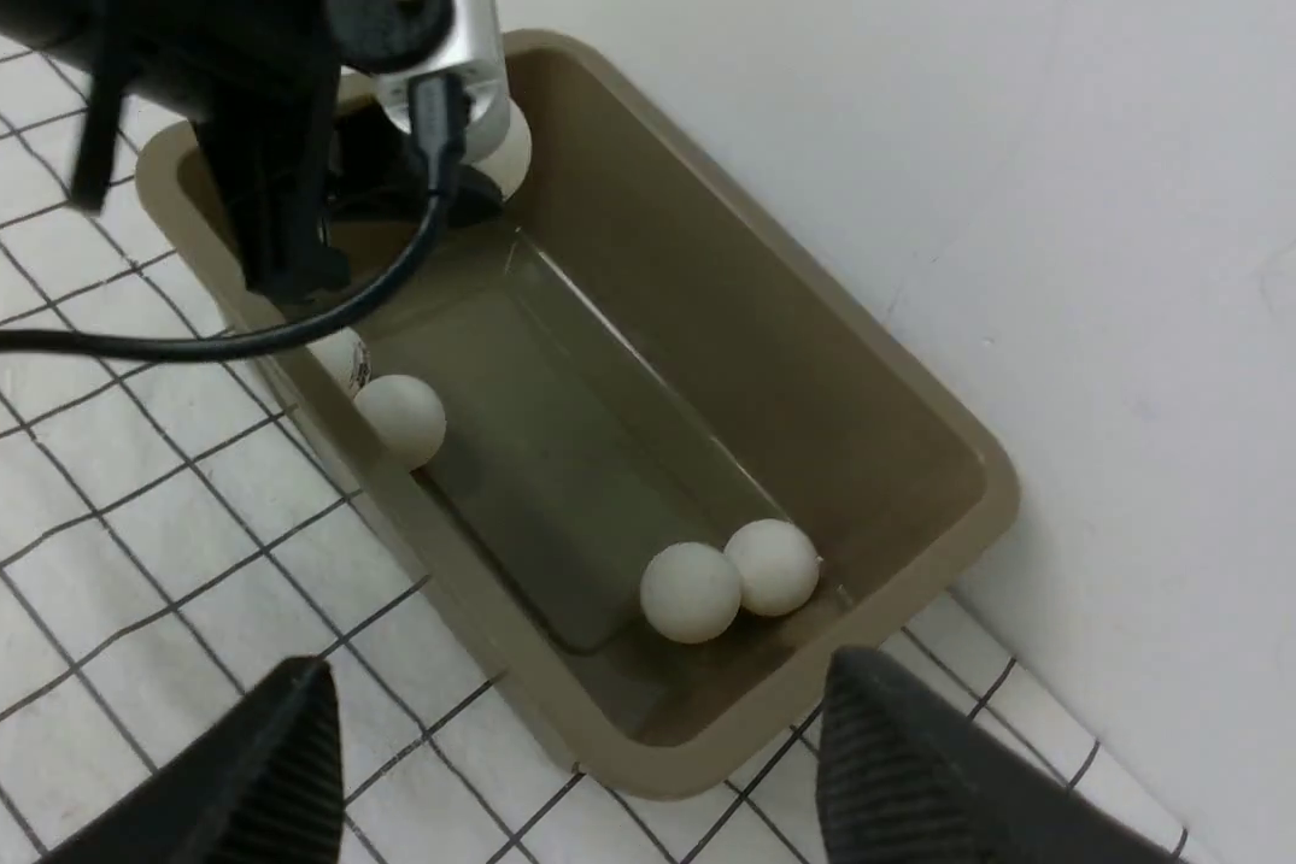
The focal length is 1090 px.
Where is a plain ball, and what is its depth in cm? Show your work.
Pixel: (693, 588)
Endpoints: (690, 542), (690, 644)
Apparent size = 644 - 542 = 102 px
True size ≈ 3.9 cm
Distance from the camera = focal length × true size / apparent size = 1090 × 3.9 / 102 = 41.7 cm
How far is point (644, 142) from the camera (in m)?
0.487
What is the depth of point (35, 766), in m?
0.355
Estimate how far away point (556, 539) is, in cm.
45.9
